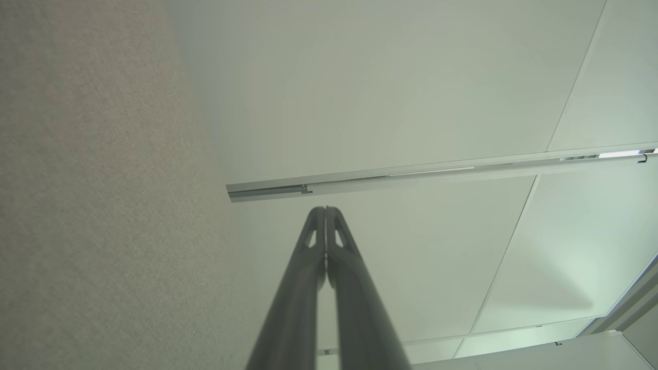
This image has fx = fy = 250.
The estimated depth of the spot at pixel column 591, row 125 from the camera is 22 inches.
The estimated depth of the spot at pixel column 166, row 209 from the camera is 9 inches.
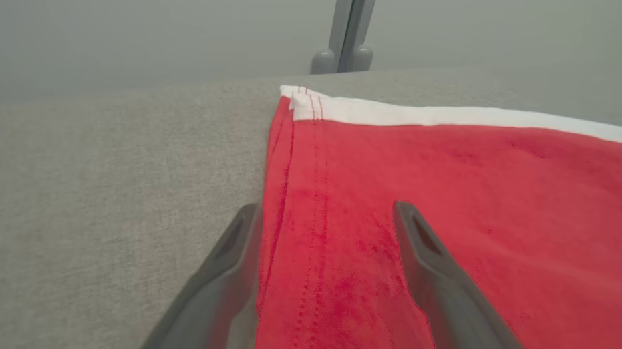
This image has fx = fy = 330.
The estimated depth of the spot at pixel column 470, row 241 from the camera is 5 inches.
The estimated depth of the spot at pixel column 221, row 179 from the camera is 6 inches.
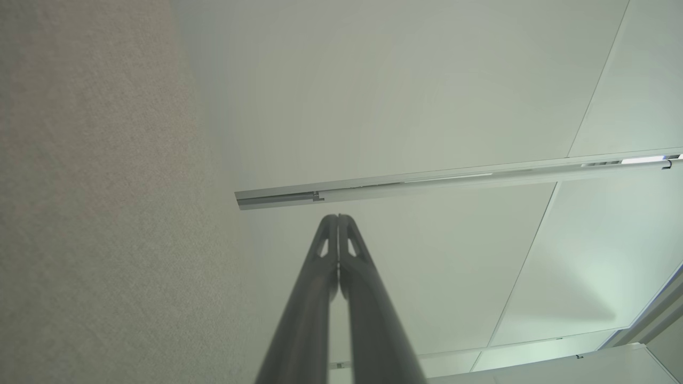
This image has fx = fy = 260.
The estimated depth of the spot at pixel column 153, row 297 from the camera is 8 inches.
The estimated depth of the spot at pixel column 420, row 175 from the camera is 24 inches.
